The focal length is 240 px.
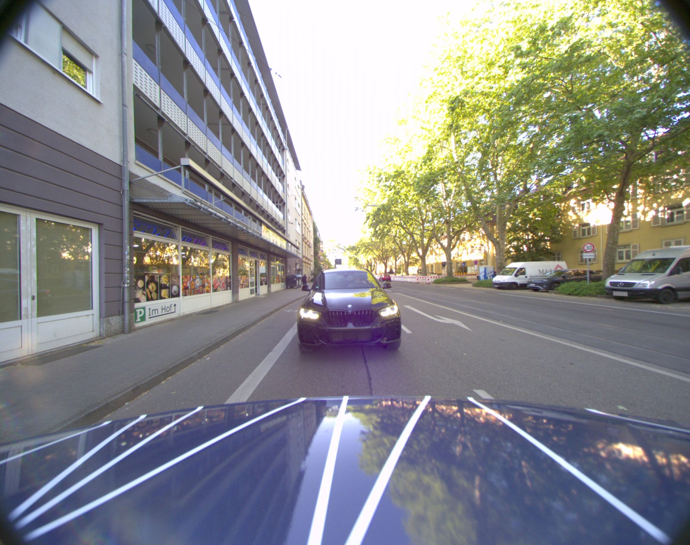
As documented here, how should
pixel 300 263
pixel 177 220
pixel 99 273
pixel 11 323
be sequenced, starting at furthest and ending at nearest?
1. pixel 300 263
2. pixel 177 220
3. pixel 99 273
4. pixel 11 323

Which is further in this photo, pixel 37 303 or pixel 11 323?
pixel 37 303

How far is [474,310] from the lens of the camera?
10098 millimetres

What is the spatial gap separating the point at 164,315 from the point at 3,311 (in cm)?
348

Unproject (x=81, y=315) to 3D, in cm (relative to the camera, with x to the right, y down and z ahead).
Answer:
(-533, 81, 487)

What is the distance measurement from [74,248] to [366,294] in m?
5.99

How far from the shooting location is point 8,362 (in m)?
3.75

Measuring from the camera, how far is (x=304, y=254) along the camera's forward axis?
3949 cm

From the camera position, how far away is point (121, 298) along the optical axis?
552cm

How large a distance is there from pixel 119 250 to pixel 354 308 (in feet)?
18.2

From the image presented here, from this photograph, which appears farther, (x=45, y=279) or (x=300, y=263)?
(x=300, y=263)

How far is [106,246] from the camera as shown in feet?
17.2

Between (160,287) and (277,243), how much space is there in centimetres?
891

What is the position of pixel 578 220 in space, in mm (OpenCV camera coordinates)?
(26723, -6328, 27908)

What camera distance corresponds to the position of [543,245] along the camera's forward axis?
107ft

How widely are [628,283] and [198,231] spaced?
19.0 m

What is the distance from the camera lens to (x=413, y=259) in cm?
7630

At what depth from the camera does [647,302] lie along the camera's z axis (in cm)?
1229

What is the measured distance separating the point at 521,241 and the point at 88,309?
38237 mm

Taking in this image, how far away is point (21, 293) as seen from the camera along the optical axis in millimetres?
3934

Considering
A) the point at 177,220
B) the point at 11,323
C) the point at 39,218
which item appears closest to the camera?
the point at 11,323

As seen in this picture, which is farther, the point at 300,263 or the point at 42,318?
the point at 300,263

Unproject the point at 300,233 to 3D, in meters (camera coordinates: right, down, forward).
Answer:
(-6.67, -6.11, 35.48)
